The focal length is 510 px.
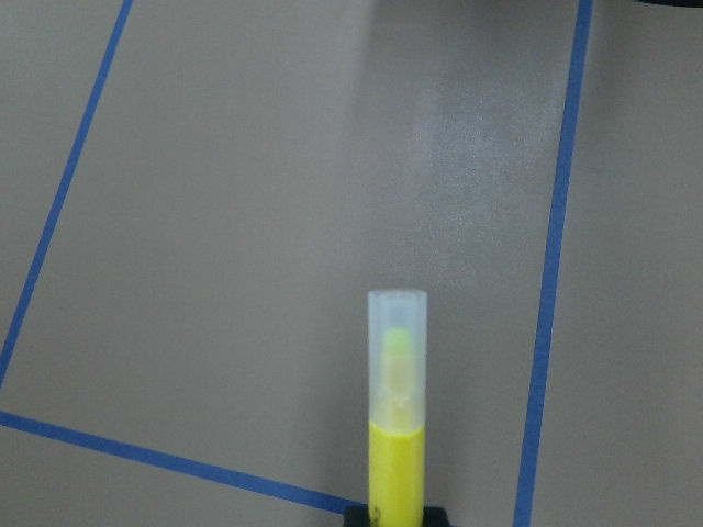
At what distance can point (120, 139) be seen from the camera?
0.44 meters

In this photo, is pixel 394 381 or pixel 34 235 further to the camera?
pixel 34 235

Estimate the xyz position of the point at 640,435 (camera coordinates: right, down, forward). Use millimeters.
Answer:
(185, 111, 323)

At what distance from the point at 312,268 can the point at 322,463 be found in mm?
139

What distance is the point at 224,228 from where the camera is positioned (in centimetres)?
40.2

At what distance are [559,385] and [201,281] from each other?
10.63 inches

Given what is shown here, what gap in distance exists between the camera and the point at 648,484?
0.32 meters

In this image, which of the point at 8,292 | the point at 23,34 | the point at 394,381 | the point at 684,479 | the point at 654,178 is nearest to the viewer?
the point at 394,381

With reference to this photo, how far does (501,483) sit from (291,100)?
32.7 cm

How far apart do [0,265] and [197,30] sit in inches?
10.41

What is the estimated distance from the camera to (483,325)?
35.4 cm

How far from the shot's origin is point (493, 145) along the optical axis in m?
0.38

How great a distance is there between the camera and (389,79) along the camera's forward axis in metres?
0.41

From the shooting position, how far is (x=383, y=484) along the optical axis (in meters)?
0.14

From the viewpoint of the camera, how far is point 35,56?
1.557 feet

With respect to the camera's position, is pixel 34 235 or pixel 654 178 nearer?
pixel 654 178

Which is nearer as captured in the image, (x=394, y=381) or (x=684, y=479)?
(x=394, y=381)

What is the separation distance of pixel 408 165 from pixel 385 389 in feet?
0.90

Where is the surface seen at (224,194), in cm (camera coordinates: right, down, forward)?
(-10.3, -5.4, 40.9)

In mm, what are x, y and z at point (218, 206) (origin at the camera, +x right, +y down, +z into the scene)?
(-107, -44, 407)

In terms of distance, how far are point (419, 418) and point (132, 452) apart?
307mm

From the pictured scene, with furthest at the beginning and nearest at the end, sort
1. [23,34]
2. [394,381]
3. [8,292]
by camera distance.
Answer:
[23,34]
[8,292]
[394,381]

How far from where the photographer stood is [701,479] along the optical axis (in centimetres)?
31.2
